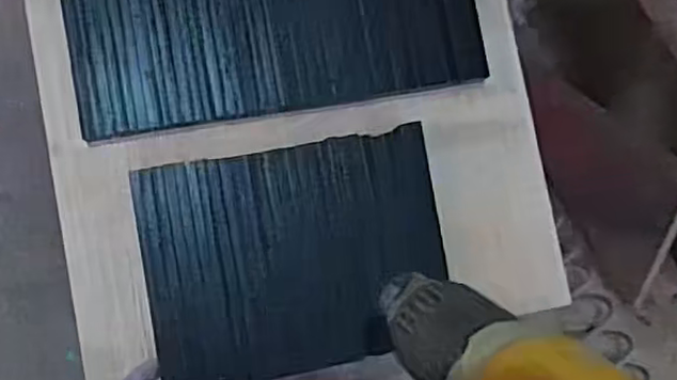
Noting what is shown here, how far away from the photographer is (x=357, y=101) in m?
0.57

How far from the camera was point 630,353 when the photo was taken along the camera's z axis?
1.12m

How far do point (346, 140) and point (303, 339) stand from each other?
0.536 ft

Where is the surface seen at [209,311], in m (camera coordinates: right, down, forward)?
(-0.101, 0.094, 0.523)

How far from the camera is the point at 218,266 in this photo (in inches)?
20.81

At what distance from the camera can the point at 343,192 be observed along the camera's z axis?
0.56 metres

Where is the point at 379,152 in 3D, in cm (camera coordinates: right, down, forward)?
(3.1, -3.1, 56.6)

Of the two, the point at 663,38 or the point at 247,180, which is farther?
the point at 663,38

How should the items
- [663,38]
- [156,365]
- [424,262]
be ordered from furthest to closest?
[663,38], [424,262], [156,365]

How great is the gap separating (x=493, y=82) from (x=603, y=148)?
1.650ft

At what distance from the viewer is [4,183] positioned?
985 millimetres

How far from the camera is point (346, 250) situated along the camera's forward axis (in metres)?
0.55

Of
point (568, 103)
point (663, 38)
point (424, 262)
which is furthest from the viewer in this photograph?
point (568, 103)

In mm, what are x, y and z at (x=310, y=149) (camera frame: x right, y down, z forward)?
(-25, -32, 556)

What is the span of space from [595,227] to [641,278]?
98 mm

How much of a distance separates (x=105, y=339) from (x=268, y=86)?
0.24 m

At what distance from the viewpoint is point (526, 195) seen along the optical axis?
2.009ft

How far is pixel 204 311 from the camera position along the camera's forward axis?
0.52m

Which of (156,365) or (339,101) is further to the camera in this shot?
(339,101)

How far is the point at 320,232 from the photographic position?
0.55m

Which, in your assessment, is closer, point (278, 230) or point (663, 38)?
point (278, 230)

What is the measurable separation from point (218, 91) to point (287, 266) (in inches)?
5.92

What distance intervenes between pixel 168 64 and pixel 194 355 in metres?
0.23
